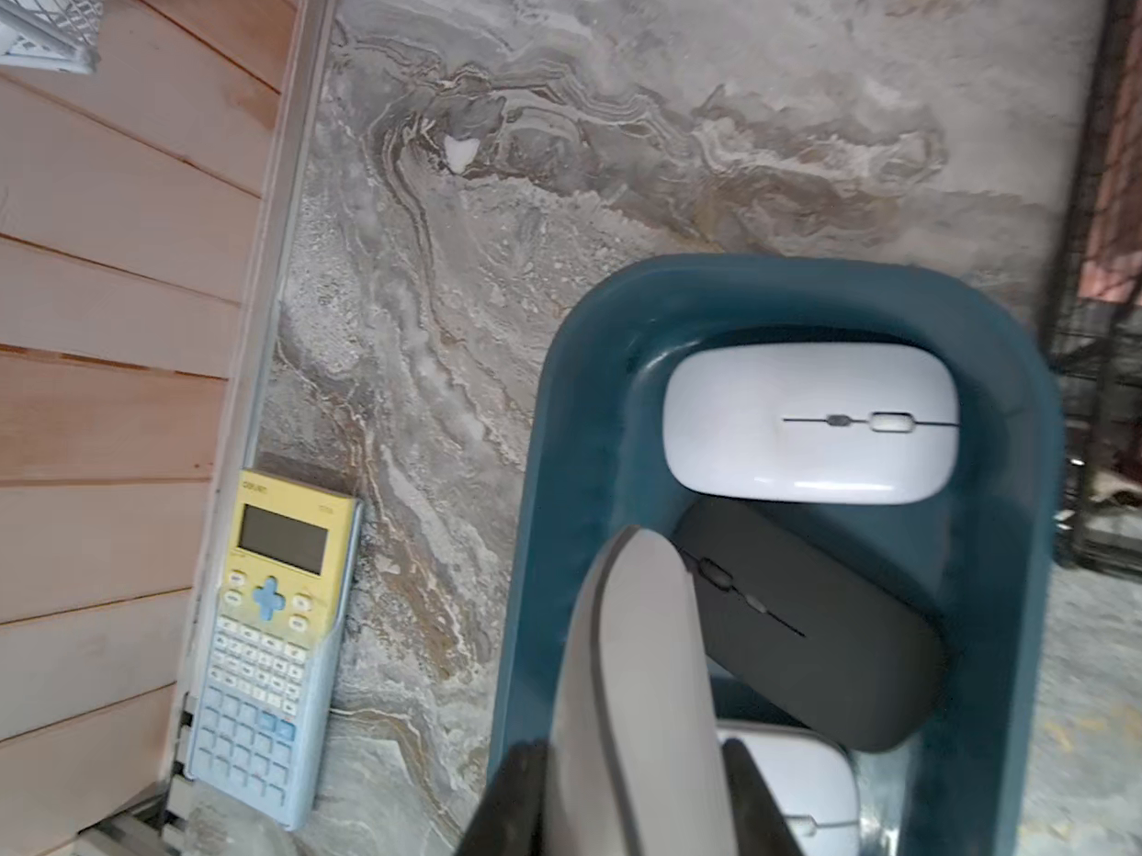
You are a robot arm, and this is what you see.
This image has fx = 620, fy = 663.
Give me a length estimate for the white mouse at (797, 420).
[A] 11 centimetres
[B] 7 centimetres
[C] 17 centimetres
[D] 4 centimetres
[A] 11 centimetres
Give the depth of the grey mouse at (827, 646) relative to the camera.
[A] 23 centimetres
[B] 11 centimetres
[A] 23 centimetres
